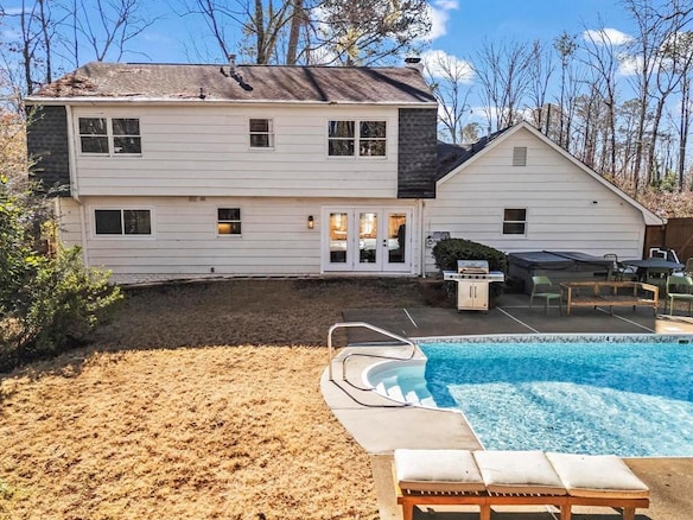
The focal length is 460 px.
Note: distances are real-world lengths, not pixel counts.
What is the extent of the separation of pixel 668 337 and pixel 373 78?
38.4 ft

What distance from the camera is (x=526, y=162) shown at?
48.2 feet

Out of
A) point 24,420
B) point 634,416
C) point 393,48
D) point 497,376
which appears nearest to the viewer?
point 24,420

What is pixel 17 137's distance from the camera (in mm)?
15117

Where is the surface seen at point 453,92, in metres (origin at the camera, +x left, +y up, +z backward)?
(-7.77, 12.17, -33.24)

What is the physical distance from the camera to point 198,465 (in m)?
4.61

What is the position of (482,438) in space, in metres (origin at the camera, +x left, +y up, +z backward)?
(-1.77, -2.33, -6.01)

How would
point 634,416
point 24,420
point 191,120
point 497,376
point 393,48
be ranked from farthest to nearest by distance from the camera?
point 393,48 > point 191,120 > point 497,376 > point 634,416 > point 24,420

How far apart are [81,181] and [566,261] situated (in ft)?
46.6

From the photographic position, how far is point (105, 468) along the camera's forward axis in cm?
457

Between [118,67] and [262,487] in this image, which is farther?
[118,67]

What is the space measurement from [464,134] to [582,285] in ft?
85.7

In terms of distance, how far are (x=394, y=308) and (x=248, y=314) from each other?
364 centimetres

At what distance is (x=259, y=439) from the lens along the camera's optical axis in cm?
513

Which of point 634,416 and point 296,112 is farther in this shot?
point 296,112

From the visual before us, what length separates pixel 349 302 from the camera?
12.2m

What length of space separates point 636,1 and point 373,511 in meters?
14.3

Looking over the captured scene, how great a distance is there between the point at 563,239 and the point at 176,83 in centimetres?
1357

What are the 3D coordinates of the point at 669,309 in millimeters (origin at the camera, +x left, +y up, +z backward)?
(-8007, -1218, -11481)

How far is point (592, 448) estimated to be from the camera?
233 inches

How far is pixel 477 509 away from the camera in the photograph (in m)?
3.98

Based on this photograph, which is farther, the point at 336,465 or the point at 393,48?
the point at 393,48

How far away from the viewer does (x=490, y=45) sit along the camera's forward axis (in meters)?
31.1
